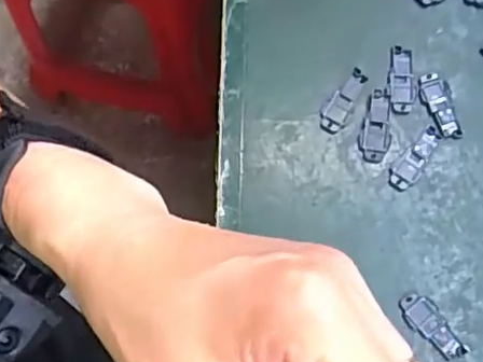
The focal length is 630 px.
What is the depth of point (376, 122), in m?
0.35
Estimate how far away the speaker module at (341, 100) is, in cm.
35.3
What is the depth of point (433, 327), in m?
0.32
